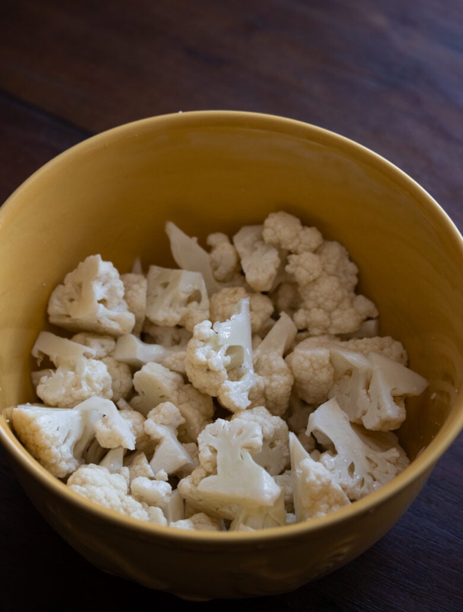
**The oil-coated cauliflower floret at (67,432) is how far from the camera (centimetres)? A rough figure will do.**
About 48 cm

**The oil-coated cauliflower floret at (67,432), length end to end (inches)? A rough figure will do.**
About 2 in

